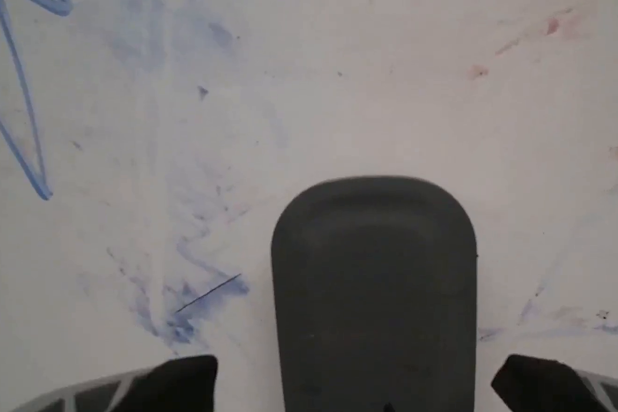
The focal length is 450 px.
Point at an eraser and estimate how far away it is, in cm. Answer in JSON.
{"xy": [372, 357], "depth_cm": 13.2}
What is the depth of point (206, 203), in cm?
14.8
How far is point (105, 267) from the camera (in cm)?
15.4
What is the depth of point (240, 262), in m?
0.152
